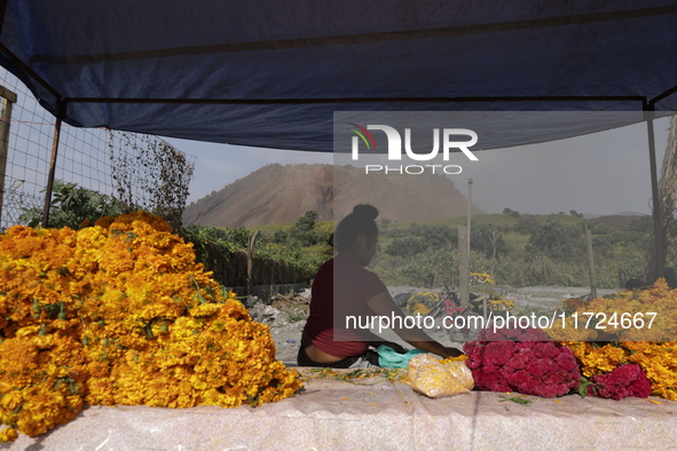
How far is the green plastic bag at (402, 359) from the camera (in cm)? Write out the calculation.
Edge pixels: (377, 348), (423, 353)
Actual span ≈ 28.0 cm
Span in the image = √((423 − 377)² + (353 − 348)²) = 46 px
Focal length ≈ 450 px
Distance = focal length × actual span ÷ span in the image = 450 × 28.0 ÷ 46 = 273.9 cm
